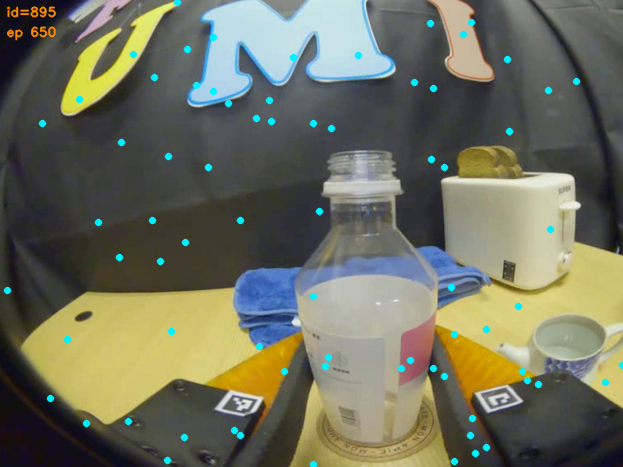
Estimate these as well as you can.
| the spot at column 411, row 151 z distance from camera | 0.40 meters |
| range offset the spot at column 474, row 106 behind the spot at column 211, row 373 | 0.13 meters |
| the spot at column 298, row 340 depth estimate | 0.13 meters |
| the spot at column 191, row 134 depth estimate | 0.39 meters |
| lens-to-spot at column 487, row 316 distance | 0.25 meters |
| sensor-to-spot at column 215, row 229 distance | 0.43 meters |
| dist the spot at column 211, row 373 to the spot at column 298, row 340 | 0.19 meters |
